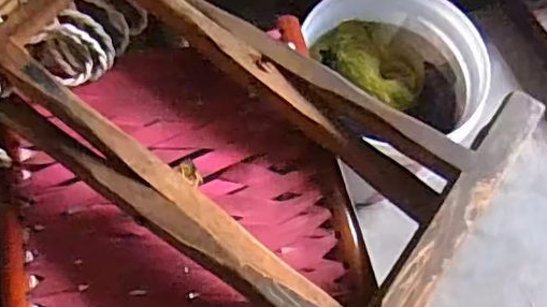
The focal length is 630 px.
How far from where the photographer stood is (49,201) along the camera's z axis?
47.9 centimetres

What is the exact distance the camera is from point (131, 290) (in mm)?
461

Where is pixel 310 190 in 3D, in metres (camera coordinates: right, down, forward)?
(0.028, 0.030, 0.505)

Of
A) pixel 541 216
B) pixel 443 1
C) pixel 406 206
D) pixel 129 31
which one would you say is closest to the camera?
pixel 406 206

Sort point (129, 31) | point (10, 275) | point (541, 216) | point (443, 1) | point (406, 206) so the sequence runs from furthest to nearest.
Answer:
1. point (541, 216)
2. point (443, 1)
3. point (129, 31)
4. point (406, 206)
5. point (10, 275)

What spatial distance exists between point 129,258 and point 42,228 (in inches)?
2.83

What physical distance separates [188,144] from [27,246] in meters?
0.150

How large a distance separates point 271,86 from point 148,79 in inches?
4.55

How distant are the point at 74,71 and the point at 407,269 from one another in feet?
1.015

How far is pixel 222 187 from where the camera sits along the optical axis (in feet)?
1.640

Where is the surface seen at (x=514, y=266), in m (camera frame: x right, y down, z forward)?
(0.293, 0.141, 0.794)

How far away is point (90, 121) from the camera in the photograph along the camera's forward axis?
453 mm

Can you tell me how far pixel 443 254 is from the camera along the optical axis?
0.429 meters

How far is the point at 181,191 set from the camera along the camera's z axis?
446mm

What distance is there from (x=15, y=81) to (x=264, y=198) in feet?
0.690

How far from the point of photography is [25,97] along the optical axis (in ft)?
1.569

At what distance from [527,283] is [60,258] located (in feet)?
1.874

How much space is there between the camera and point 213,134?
53.0 cm

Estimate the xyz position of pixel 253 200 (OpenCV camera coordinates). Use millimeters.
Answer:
(-17, 38, 498)

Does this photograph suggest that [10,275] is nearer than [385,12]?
Yes

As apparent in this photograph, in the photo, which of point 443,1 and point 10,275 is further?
point 443,1

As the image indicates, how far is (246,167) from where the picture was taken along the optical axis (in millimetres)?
511

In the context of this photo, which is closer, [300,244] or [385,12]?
[300,244]
